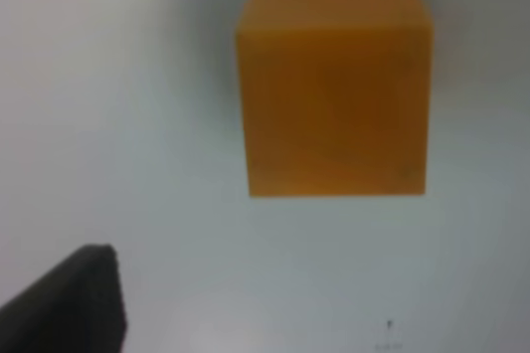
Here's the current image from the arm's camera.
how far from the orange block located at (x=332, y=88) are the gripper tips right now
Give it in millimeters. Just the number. 37
